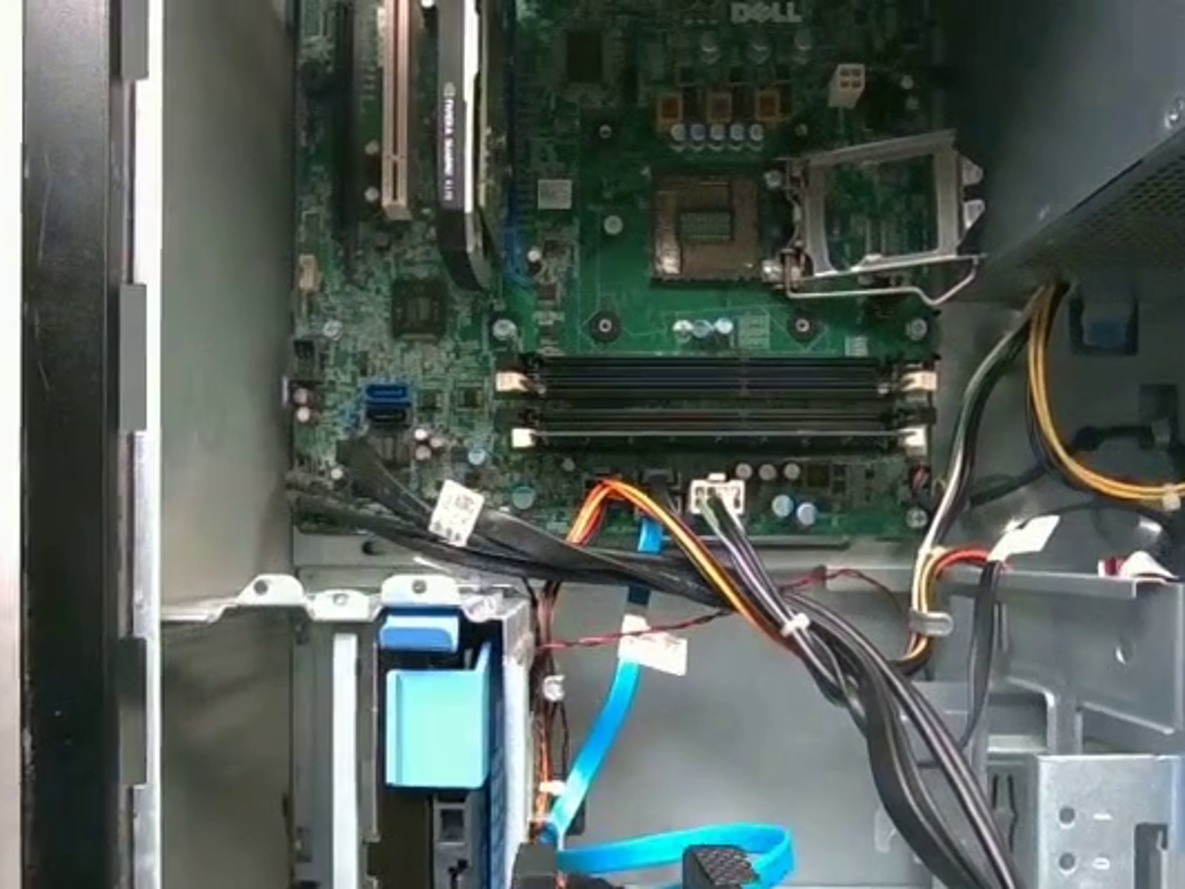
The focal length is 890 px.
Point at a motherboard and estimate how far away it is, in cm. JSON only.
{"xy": [630, 238], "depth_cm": 33.7}
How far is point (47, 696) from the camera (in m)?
0.182
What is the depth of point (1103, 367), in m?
0.341
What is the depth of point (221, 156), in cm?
27.2
